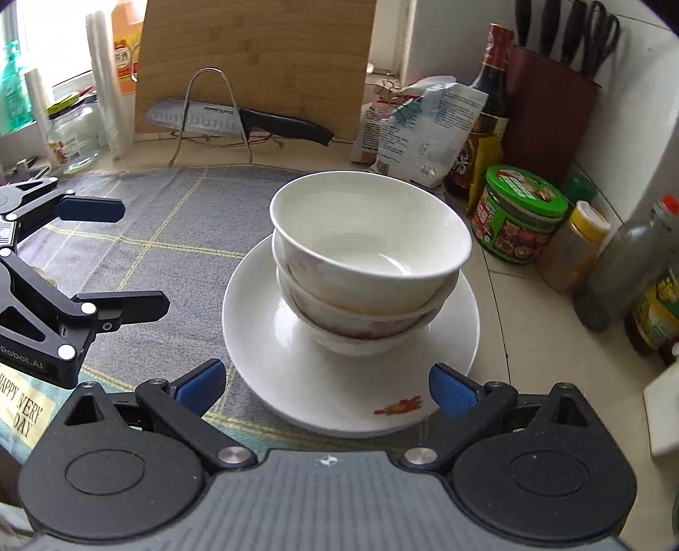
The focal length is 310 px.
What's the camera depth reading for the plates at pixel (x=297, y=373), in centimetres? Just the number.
20.7
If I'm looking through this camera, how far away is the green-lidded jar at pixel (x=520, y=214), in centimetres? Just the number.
26.5
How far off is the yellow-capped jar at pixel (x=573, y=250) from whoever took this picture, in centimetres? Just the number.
25.6
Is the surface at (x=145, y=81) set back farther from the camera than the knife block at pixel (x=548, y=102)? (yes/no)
yes
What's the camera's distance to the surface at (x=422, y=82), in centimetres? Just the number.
34.6
